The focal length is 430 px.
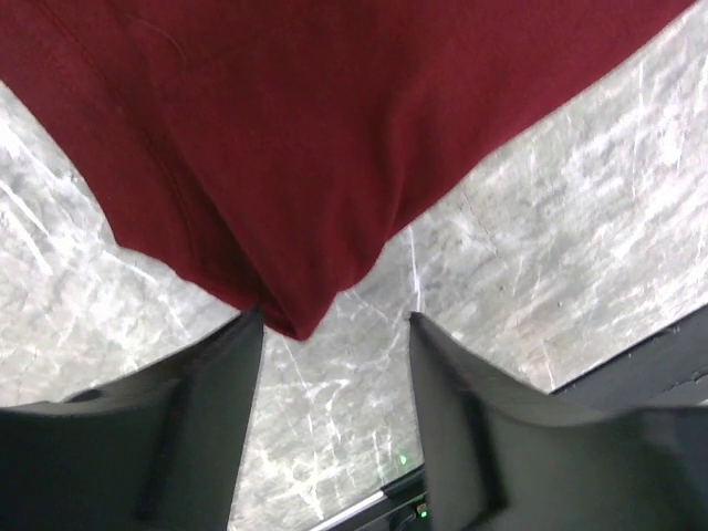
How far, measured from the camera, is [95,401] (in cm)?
7.1

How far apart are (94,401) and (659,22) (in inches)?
8.02

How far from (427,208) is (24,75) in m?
0.136

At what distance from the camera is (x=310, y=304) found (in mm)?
181

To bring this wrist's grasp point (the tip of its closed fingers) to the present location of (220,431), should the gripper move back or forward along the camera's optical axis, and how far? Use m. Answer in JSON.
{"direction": "back", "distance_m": 0.047}

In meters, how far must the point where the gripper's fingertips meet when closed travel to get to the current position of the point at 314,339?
0.058

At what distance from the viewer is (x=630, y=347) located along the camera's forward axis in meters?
0.282

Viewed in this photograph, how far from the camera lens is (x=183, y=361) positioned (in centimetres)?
9.6

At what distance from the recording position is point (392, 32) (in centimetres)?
13.3

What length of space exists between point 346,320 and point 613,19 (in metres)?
0.152

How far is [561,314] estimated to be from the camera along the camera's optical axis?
0.795 feet

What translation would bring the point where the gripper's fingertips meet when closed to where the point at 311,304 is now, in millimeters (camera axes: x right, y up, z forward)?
(-11, 2, 32)

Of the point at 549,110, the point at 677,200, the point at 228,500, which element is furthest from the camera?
the point at 677,200

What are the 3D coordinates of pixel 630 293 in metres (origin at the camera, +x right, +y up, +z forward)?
(0.160, -0.015, 0.248)

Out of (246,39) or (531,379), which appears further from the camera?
(531,379)

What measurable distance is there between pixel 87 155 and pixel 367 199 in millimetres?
93

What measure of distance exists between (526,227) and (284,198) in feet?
0.367

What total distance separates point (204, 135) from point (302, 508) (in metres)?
0.257

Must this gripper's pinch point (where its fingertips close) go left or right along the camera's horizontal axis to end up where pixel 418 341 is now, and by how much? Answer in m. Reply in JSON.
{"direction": "right", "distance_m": 0.026}

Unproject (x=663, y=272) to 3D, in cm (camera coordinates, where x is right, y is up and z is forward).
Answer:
(17.8, -0.2, 24.5)

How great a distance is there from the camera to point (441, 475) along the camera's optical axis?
0.308 feet

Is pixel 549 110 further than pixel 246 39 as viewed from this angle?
Yes

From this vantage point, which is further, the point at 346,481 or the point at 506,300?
the point at 346,481

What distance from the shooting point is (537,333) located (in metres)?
0.247

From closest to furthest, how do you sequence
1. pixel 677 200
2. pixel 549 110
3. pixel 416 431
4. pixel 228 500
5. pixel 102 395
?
pixel 102 395 → pixel 228 500 → pixel 549 110 → pixel 677 200 → pixel 416 431

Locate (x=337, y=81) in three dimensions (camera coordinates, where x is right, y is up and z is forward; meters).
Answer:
(-0.005, 0.060, 0.139)

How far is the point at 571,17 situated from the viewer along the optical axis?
140 mm
